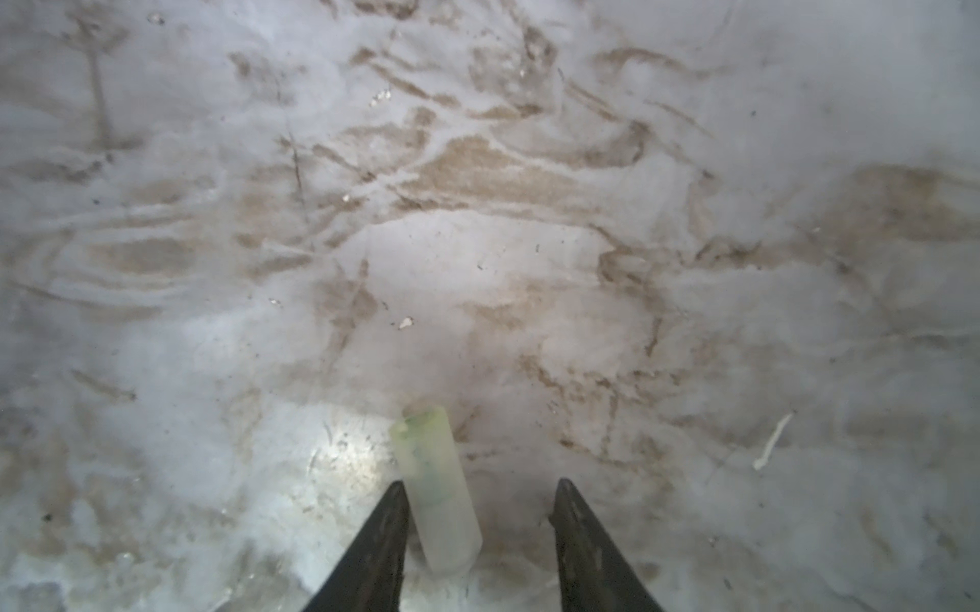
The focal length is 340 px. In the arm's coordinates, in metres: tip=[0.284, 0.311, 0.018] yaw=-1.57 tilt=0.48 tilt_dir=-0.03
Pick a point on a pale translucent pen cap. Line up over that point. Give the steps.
Pale translucent pen cap: pixel (438, 492)
Spot straight below the gripper: (485, 495)
Error right in the image ≈ -0.013 m
Error up in the image ≈ 0.001 m
Image right, in the arm's axes = (cos(yaw), sin(yaw)) = (cos(-1.57), sin(-1.57)) = (0.001, -1.000)
Image up, in the arm's axes = (-sin(yaw), cos(yaw)) = (1.000, 0.001)
Move = error right · image right + error up · image up = -0.013 · (0.001, -1.000) + 0.001 · (1.000, 0.001) = (0.001, 0.013) m
New position = tip + move = (0.284, 0.311) + (0.001, 0.013) = (0.285, 0.324) m
Distance to move = √(0.001² + 0.013²) = 0.013 m
Lined up to begin with (within 0.02 m)? 0.013 < 0.02, so yes
